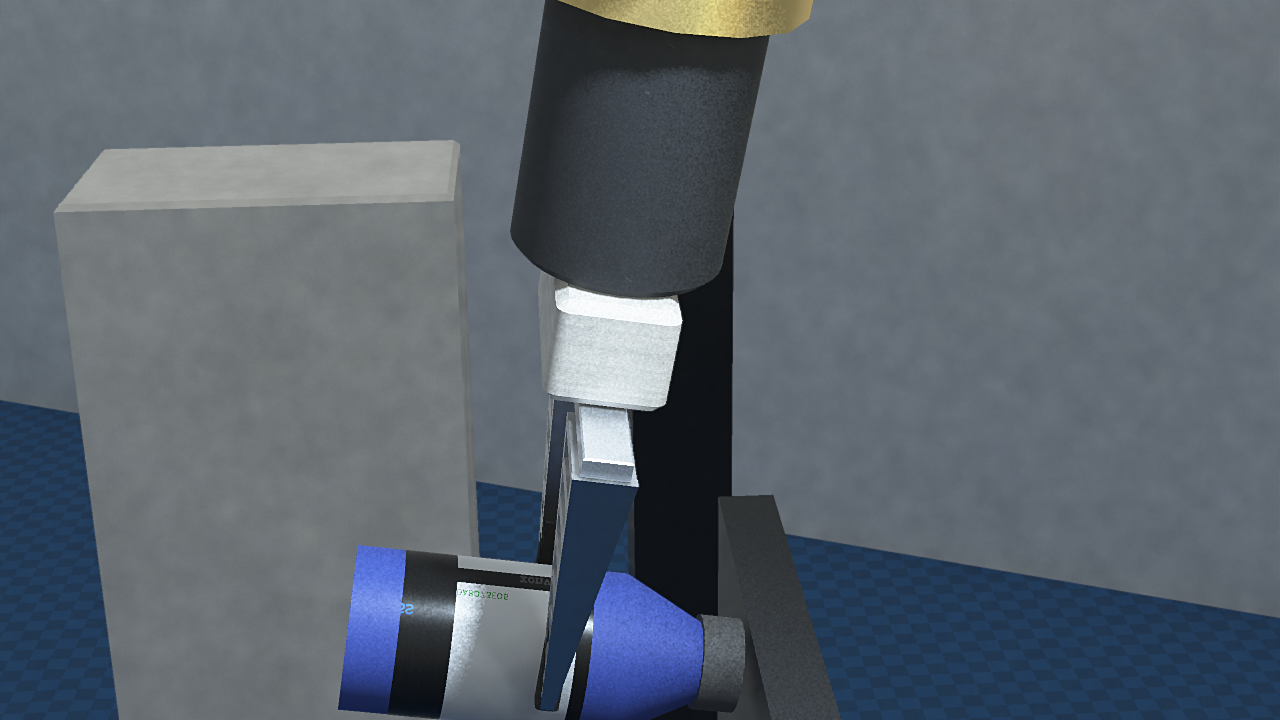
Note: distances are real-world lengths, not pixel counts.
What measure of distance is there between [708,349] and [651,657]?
74.6 cm

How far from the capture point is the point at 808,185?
248.9 centimetres

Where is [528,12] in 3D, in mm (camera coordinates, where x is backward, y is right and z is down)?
(-2562, -153, -477)

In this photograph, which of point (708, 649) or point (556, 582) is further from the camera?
point (708, 649)

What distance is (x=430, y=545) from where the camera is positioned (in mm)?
1258

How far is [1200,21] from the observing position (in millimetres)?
2224

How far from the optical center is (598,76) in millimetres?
477

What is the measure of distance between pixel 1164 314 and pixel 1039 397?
7.93 inches

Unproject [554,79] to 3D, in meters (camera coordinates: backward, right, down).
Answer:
(-0.487, -0.022, -0.073)

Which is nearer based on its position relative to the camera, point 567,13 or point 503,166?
point 567,13

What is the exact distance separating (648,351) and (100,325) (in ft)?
2.520

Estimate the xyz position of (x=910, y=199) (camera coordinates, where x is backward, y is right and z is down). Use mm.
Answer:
(-2440, 354, -210)

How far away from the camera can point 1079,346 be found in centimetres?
241.9

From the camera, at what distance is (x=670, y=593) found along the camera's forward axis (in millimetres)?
1377

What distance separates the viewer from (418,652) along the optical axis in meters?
0.558

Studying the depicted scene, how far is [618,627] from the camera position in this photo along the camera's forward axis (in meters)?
0.569

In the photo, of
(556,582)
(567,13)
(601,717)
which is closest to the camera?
(567,13)

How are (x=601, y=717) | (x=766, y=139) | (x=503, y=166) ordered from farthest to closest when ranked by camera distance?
1. (x=503, y=166)
2. (x=766, y=139)
3. (x=601, y=717)

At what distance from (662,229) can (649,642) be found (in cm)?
14.4

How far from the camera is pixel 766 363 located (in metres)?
2.604

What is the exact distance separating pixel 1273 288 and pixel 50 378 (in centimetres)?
196.2

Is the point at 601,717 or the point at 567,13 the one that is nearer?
the point at 567,13

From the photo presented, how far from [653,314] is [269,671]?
2.813 feet
